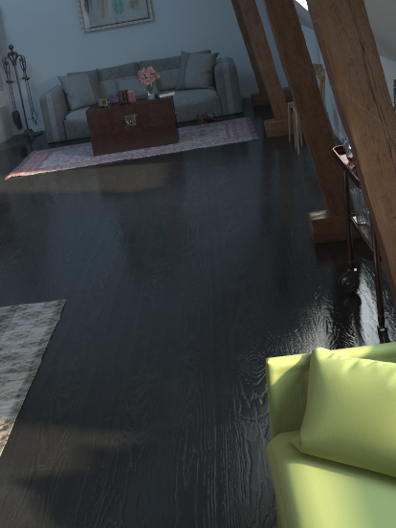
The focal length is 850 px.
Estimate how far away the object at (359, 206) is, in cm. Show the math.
Edges: (356, 187), (363, 224)
Actual span ≈ 17.4 cm
Apparent span = √((363 − 356)² + (224 − 187)²) = 38 px
Distance = focal length × actual span / apparent span = 850 × 17.4 / 38 = 389.2 cm
